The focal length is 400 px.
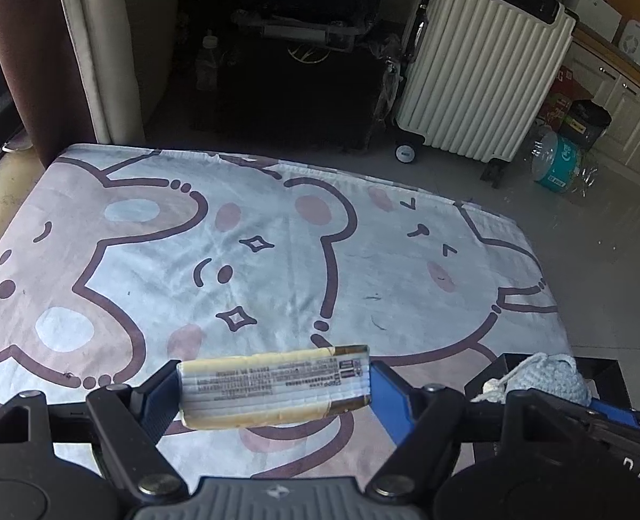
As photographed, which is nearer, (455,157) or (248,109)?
(248,109)

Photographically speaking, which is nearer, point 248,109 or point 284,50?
point 284,50

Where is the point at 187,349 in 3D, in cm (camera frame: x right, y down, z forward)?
(-11.6, 7.9, 33.2)

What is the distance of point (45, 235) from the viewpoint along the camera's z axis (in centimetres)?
37.6

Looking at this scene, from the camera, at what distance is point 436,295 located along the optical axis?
449 mm

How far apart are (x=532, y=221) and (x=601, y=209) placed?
52.5 centimetres

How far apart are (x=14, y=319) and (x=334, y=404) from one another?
1.131 ft

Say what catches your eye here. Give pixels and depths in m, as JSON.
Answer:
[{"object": "bear-print sheet", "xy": [225, 260], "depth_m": 0.408}, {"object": "white ribbed suitcase", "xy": [480, 68], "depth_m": 0.788}, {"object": "curtain", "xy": [11, 21], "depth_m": 0.277}]

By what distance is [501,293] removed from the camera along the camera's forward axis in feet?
1.578

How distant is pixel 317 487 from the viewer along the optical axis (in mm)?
59

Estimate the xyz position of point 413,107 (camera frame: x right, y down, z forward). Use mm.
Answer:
(227, -359, 877)

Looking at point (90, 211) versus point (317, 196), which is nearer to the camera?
point (90, 211)

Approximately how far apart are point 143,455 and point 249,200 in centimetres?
42.9

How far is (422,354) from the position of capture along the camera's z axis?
0.389 m

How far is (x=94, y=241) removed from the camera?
0.386 metres

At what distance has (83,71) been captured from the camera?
15.14 inches

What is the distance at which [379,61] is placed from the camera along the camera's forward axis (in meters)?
0.783

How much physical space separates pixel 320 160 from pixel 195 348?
62.5 centimetres
